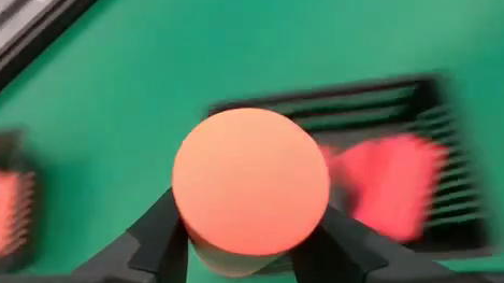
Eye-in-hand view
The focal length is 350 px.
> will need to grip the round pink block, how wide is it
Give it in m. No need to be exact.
0.03 m
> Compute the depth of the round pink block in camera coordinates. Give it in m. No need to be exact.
0.07 m
